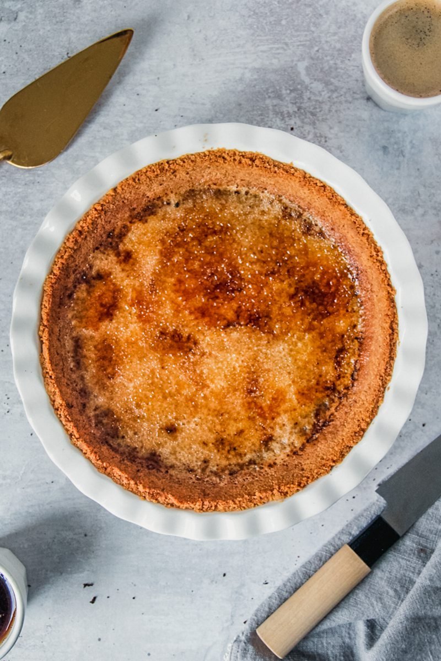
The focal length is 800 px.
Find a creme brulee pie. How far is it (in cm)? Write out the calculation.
Pixel: (217, 331)
Edge pixels: (108, 475), (328, 186)
Size in the image = sqrt((328 - 108)^2 + (475 - 186)^2) = 363 px
Real size: about 24.8 cm
Distance from the camera = focal length * real size / size in the image = 800 * 24.8 / 363 = 54.7 cm
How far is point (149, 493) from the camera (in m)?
0.54
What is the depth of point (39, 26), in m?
0.58
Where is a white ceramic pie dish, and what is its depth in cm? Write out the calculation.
Pixel: (358, 454)
Edge pixels: (20, 394), (417, 269)
Size in the image = sqrt((417 - 20)^2 + (394 - 269)^2) = 416 px
Real size: about 27.4 cm
Distance from the camera = focal length * real size / size in the image = 800 * 27.4 / 416 = 52.7 cm
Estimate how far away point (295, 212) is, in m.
0.55
